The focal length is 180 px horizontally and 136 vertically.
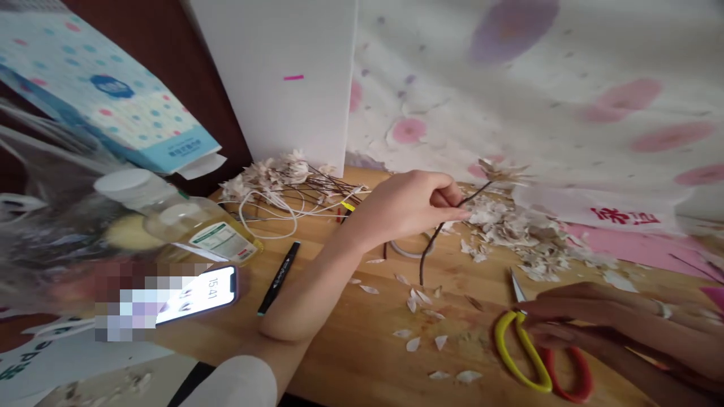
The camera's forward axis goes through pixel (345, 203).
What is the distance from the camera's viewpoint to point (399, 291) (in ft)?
0.988

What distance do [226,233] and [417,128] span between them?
1.580ft

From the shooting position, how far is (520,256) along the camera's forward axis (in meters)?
0.358

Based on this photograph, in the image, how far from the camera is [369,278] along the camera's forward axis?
31.5 centimetres

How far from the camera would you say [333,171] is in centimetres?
49.3

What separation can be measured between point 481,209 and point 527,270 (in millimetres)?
170

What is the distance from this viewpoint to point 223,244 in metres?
0.250

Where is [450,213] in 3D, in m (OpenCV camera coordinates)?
(0.099, 0.012, 0.168)

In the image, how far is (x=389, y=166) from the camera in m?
0.544

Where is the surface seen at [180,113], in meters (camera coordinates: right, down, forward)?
(-0.260, -0.190, 0.281)

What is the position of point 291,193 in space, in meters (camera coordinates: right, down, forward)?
(-0.144, -0.036, 0.469)

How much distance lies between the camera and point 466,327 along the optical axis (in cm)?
26.9

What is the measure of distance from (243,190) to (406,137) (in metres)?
0.438

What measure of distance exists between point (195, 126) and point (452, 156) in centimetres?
56.9

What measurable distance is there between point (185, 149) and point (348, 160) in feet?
1.273

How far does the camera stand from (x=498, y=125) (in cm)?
38.3

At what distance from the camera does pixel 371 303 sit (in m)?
0.288
